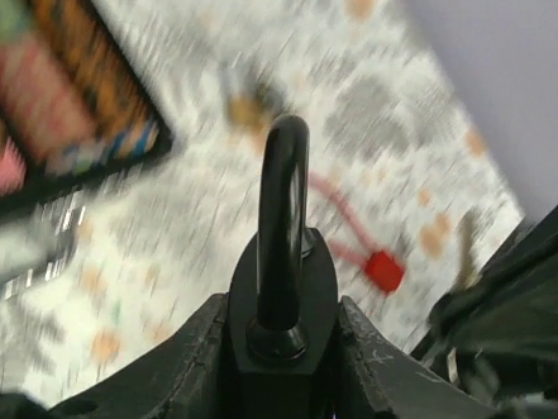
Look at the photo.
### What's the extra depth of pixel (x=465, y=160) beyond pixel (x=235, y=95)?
Looks like 21.8 cm.

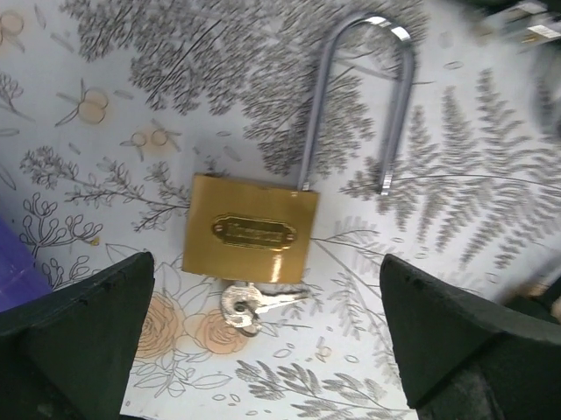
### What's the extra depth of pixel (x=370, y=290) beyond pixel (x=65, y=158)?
Looks like 3.8 cm.

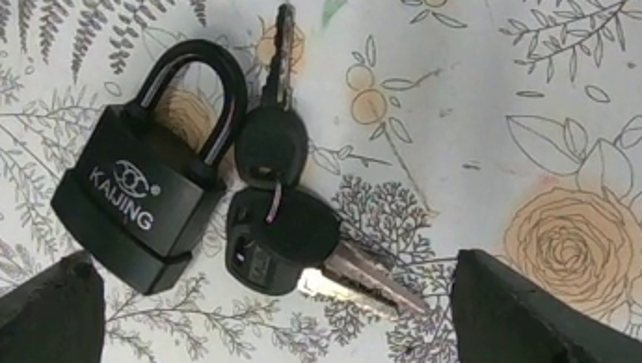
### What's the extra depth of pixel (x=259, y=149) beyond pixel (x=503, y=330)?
Looks like 16.2 cm.

